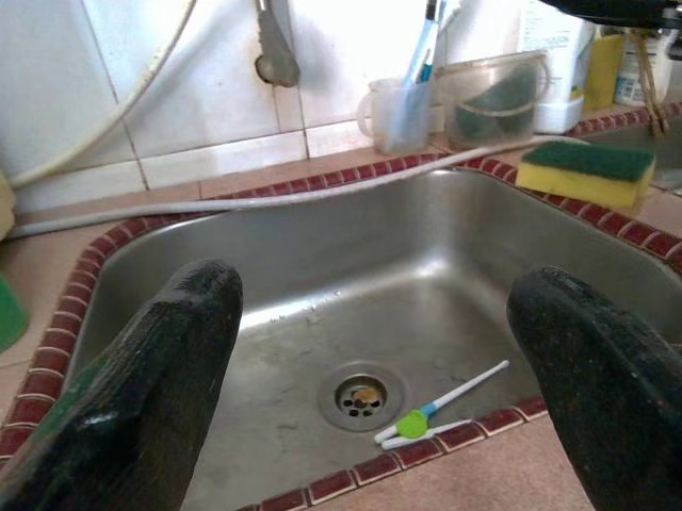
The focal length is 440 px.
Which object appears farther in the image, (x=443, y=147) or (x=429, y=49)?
(x=443, y=147)

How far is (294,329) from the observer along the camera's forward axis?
0.49 m

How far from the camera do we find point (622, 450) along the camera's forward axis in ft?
0.21

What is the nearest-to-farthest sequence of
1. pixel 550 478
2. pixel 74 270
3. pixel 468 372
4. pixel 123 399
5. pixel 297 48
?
1. pixel 123 399
2. pixel 550 478
3. pixel 74 270
4. pixel 468 372
5. pixel 297 48

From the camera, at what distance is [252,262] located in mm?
468

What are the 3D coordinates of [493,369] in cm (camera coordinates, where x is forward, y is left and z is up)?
(42.0, -15.0, -11.7)

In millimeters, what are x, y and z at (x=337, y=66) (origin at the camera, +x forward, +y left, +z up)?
(501, 6, 219)

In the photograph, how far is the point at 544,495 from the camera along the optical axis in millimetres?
160

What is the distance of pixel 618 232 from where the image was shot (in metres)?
0.33

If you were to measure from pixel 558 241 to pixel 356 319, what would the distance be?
0.23 metres

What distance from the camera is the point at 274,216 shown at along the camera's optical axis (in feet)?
1.49

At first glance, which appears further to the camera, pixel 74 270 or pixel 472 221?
pixel 472 221

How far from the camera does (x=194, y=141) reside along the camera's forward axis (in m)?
0.48

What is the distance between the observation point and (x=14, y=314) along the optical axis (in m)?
0.27

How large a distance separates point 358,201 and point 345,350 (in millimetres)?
165

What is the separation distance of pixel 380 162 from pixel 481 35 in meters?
0.22

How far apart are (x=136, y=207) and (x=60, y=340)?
18.0 centimetres

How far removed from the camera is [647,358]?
0.06 meters

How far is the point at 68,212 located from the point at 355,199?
0.30m

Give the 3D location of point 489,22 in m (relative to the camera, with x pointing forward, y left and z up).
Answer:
(0.540, -0.187, 0.292)

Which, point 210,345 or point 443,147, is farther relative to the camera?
point 443,147

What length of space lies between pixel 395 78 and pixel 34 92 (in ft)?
1.24

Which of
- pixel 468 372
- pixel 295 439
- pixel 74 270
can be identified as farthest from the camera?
pixel 468 372
